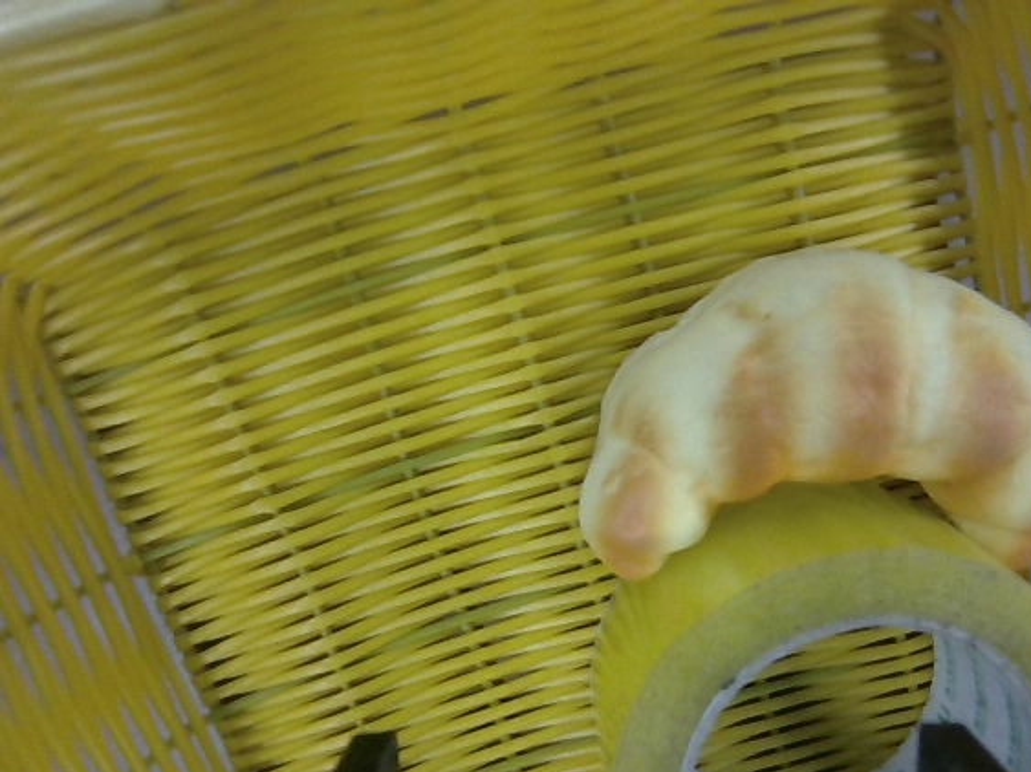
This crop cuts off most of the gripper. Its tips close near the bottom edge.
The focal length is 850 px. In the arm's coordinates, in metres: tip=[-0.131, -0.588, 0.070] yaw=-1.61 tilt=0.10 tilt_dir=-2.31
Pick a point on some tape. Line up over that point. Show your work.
Tape: at (803, 566)
Where the gripper would land: (644, 716)
Error right in the image ≈ 0.032 m
Error up in the image ≈ 0.030 m
Image right, in the arm's axes = (cos(yaw), sin(yaw)) = (cos(-1.61), sin(-1.61)) = (-0.039, -0.999)
Image up, in the arm's axes = (-sin(yaw), cos(yaw)) = (0.999, -0.039)
Move = error right × image right + error up × image up = 0.032 × (-0.039, -0.999) + 0.030 × (0.999, -0.039) = (0.029, -0.033) m
Target = tip + move = (-0.131, -0.588) + (0.029, -0.033) = (-0.102, -0.621) m
Length of the move = √(0.029² + (-0.033)²) = 0.044 m
Lined up already (within 0.02 m)? 0.044 ≥ 0.02, so no
